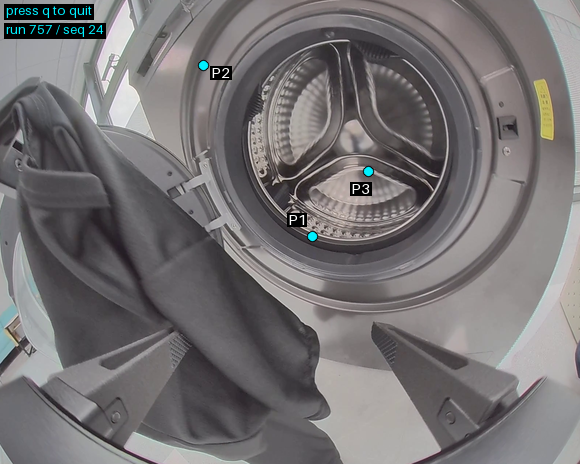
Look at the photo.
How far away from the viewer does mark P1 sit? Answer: Roughly 337 millimeters
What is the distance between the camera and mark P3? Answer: Roughly 444 millimeters
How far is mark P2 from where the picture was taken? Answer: Roughly 188 millimeters
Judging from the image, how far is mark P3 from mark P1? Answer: Roughly 248 millimeters
